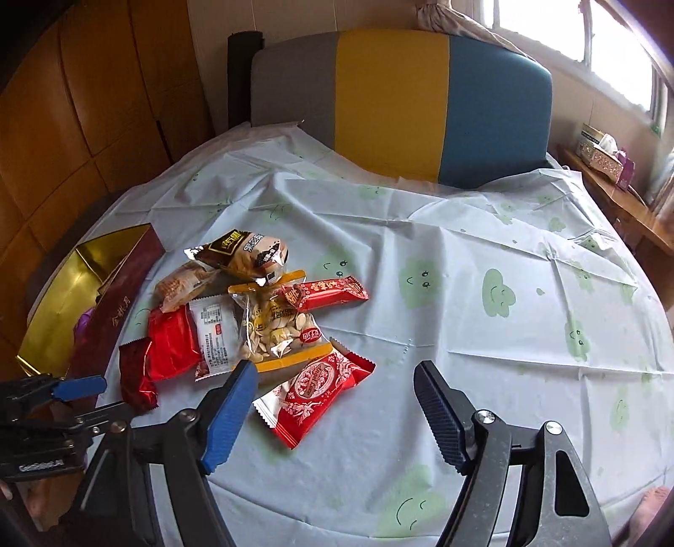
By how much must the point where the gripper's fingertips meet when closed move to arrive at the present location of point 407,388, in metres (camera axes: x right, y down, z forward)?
(0.058, 0.041, 0.067)

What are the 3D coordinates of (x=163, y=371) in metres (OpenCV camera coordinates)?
(-0.157, 0.071, 0.192)

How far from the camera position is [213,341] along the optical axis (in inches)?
8.38

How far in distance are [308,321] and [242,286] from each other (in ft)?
0.252

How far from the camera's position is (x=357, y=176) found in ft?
2.394

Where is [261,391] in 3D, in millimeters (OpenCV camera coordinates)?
(-61, 82, 199)

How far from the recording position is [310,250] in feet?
0.988

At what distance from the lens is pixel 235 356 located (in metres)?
0.204

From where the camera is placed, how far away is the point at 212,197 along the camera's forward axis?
0.402m

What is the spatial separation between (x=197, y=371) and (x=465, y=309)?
26.2cm

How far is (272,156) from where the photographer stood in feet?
1.701

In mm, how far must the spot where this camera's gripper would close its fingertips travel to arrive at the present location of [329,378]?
68

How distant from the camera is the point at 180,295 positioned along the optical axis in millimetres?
228

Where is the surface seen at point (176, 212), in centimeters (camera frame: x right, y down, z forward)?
(-29.3, -15.1, 39.6)

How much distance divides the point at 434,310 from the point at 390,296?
46mm

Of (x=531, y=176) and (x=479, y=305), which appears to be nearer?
(x=479, y=305)

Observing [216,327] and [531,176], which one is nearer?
[216,327]

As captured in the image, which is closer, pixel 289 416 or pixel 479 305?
pixel 289 416

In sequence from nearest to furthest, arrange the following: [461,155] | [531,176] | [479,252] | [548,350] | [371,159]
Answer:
1. [548,350]
2. [479,252]
3. [531,176]
4. [461,155]
5. [371,159]

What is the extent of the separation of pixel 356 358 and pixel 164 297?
20.1 cm

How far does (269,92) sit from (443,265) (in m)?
0.959

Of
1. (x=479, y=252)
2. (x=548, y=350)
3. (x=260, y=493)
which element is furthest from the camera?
(x=479, y=252)

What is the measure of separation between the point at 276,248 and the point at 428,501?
265 mm

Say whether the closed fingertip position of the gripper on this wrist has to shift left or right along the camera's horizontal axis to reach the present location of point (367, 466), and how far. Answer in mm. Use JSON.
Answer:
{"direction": "right", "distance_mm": 23}

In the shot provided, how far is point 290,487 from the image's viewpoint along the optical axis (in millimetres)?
149

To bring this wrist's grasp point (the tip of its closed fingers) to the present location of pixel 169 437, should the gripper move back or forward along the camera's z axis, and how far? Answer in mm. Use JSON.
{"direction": "back", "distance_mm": 71}

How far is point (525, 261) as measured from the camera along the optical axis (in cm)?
27.4
